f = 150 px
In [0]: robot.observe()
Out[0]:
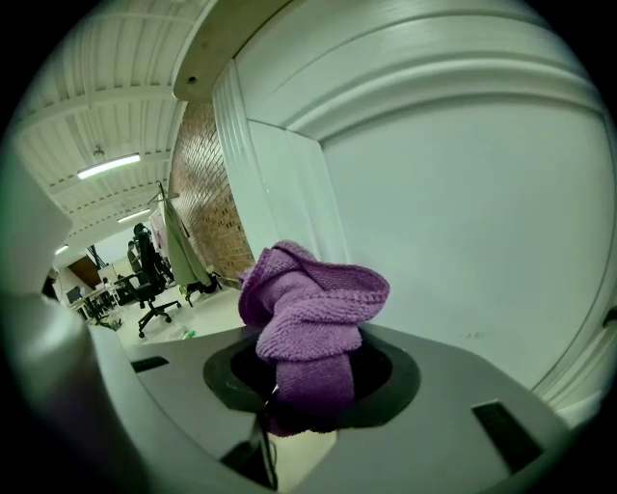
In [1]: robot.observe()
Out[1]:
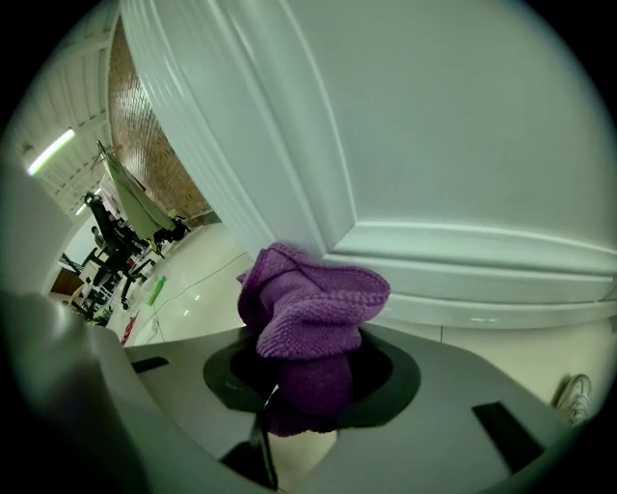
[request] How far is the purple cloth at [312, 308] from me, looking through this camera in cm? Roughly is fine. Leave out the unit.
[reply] 5
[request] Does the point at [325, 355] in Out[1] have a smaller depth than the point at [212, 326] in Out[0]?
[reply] Yes
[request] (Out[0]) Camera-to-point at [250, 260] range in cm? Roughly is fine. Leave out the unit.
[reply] 114
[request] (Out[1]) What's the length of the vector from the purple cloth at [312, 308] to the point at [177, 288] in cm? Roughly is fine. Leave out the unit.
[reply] 95
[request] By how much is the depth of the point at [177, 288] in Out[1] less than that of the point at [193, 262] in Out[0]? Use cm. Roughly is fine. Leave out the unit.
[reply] 69
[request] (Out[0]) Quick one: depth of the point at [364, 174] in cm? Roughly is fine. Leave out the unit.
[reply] 6
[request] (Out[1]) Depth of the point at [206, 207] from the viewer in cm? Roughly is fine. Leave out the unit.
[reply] 106
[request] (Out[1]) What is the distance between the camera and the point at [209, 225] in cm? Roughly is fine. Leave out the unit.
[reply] 124
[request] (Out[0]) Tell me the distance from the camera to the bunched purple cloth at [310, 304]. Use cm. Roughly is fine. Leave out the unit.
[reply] 5
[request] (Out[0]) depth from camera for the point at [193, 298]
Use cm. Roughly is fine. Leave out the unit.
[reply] 161
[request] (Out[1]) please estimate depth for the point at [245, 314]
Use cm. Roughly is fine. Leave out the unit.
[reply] 7
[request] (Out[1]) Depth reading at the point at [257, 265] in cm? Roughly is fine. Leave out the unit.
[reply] 6
